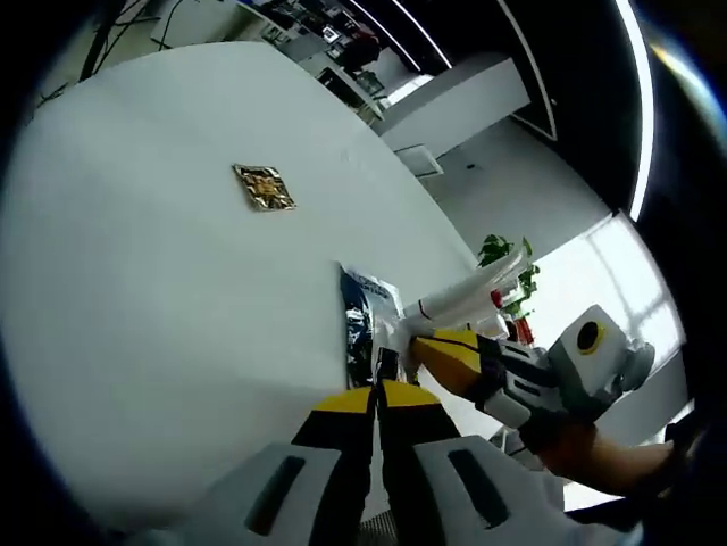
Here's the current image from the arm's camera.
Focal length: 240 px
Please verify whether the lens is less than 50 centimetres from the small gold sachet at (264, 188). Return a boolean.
True
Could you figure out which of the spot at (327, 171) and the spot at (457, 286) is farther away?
The spot at (327, 171).
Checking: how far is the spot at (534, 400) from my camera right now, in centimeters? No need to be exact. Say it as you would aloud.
Eleven centimetres.
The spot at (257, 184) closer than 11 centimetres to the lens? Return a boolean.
False
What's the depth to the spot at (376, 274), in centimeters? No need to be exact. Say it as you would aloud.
Thirty-three centimetres.
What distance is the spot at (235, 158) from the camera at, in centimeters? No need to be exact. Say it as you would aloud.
Twenty-one centimetres.
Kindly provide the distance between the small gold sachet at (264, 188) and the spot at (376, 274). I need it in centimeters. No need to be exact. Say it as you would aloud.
Nineteen centimetres.
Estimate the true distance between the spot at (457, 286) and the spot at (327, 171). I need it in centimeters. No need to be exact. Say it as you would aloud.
Twenty-seven centimetres.
